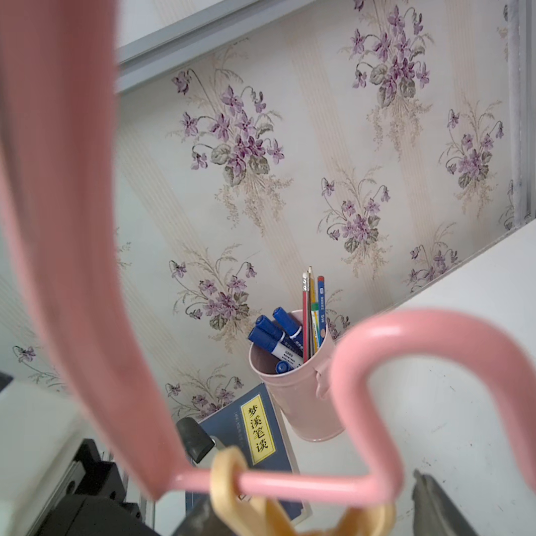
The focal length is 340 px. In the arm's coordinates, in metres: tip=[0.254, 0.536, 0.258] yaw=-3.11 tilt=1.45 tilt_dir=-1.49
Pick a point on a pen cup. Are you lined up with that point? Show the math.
Pen cup: pixel (299, 391)
Where the gripper would land if lowered vertically: (319, 493)
Error right in the picture ~ -0.081 m
Error up in the picture ~ 0.191 m
Picture right, in the arm's axes = (cos(yaw), sin(yaw)) = (cos(-3.11), sin(-3.11)) = (-1.000, -0.032)
Picture up, in the arm's axes = (-sin(yaw), cos(yaw)) = (0.032, -1.000)
Move = error right * picture right + error up * picture up = -0.081 * (-1.000, -0.032) + 0.191 * (0.032, -1.000) = (0.087, -0.188) m
Goal = tip + move = (0.254, 0.536) + (0.087, -0.188) = (0.341, 0.348) m
Distance to move = sqrt(0.087**2 + (-0.188)**2) = 0.207 m
Lined up (within 0.02 m)? 0.207 >= 0.02, so no
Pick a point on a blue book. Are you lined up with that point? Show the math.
Blue book: pixel (245, 424)
Where the gripper would land if lowered vertically: (319, 493)
Error right in the picture ~ -0.190 m
Error up in the picture ~ 0.230 m
Picture right, in the arm's axes = (cos(yaw), sin(yaw)) = (cos(-3.11), sin(-3.11)) = (-1.000, -0.032)
Picture up, in the arm's axes = (-sin(yaw), cos(yaw)) = (0.032, -1.000)
Move = error right * picture right + error up * picture up = -0.190 * (-1.000, -0.032) + 0.230 * (0.032, -1.000) = (0.197, -0.224) m
Goal = tip + move = (0.254, 0.536) + (0.197, -0.224) = (0.451, 0.312) m
Distance to move = sqrt(0.197**2 + (-0.224)**2) = 0.298 m
Lined up (within 0.02 m)? 0.298 >= 0.02, so no
